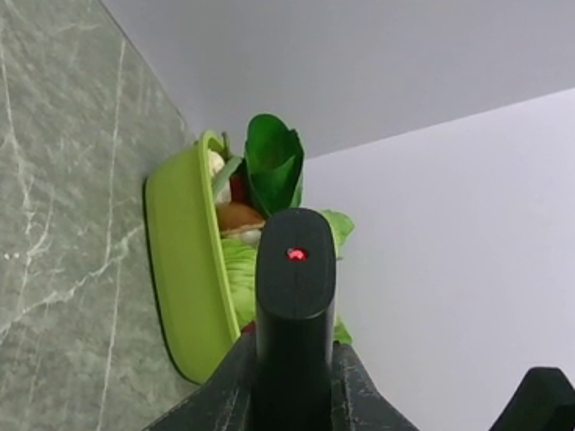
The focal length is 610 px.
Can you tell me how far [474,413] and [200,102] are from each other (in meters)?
0.578

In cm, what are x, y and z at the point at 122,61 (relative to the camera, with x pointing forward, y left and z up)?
(70.3, 17.9, 16.7)

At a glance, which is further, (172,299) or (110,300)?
(172,299)

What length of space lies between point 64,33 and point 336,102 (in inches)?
17.44

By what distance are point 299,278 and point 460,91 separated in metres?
0.899

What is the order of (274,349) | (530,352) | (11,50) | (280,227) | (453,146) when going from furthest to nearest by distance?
(453,146)
(530,352)
(11,50)
(280,227)
(274,349)

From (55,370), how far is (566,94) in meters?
0.869

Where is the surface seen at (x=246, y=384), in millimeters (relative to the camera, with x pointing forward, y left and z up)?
(108, 7, -31)

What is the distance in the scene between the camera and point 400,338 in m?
0.873

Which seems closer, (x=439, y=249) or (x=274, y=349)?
(x=274, y=349)

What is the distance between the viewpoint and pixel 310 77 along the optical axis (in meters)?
0.875

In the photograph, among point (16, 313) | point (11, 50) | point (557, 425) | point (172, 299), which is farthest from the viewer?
point (172, 299)

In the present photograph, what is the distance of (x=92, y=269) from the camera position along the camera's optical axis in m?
0.496

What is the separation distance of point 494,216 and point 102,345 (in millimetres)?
644

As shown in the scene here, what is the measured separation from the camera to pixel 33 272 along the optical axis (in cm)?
41.4

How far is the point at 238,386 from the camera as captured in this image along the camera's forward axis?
0.351 ft

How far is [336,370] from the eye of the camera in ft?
0.383

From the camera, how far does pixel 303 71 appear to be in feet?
2.838

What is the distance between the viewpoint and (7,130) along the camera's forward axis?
1.436 ft

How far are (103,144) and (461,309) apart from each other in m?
0.546

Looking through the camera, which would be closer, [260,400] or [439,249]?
[260,400]

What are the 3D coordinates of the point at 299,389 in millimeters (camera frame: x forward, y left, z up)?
(99, -2, -29)

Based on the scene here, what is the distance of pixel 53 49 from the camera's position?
21.46 inches
